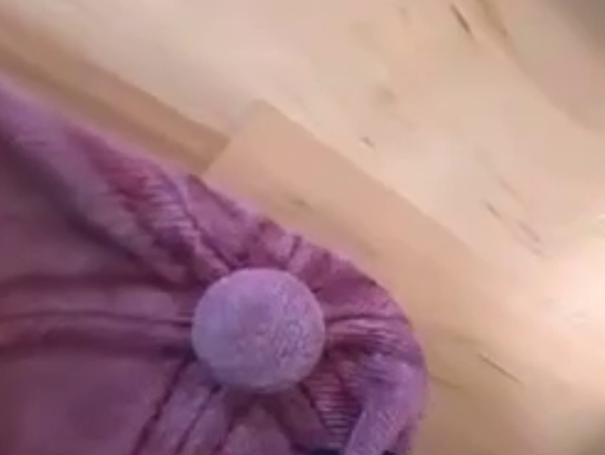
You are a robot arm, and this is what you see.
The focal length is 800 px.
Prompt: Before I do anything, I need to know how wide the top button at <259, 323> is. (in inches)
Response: 0.8

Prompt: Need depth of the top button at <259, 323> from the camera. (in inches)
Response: 4.7

